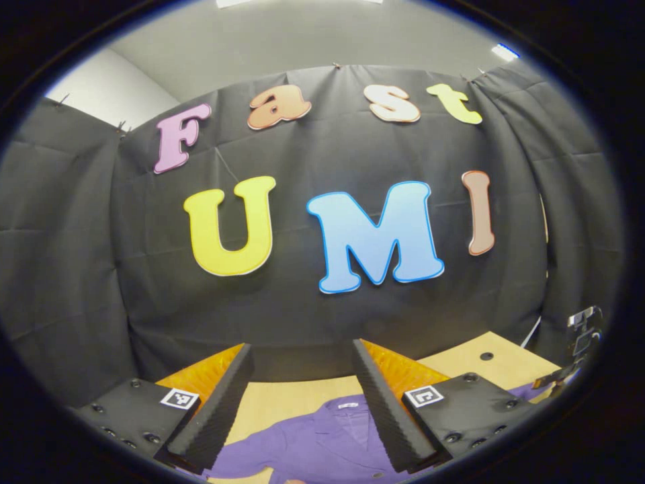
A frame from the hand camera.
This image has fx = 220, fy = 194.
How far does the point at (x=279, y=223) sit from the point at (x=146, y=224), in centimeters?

66.1

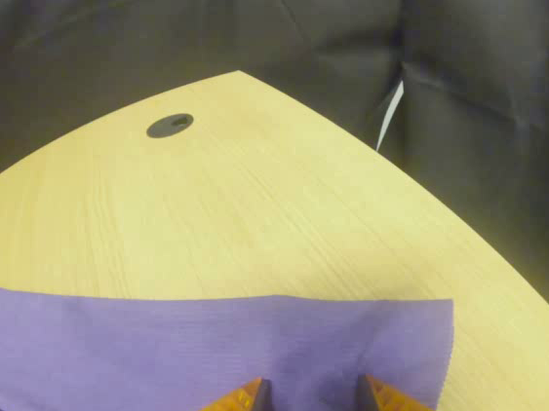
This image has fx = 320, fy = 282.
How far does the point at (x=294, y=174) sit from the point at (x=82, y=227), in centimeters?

17.4

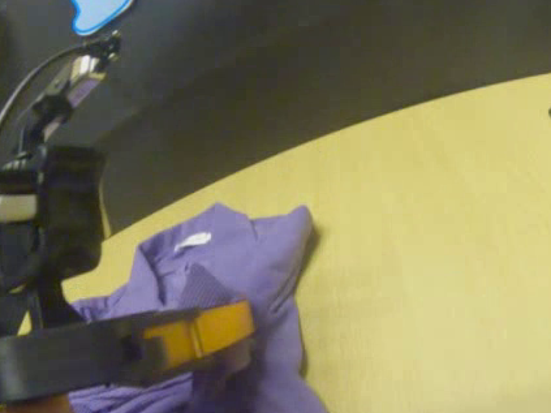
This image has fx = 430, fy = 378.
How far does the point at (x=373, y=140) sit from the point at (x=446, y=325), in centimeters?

34.6

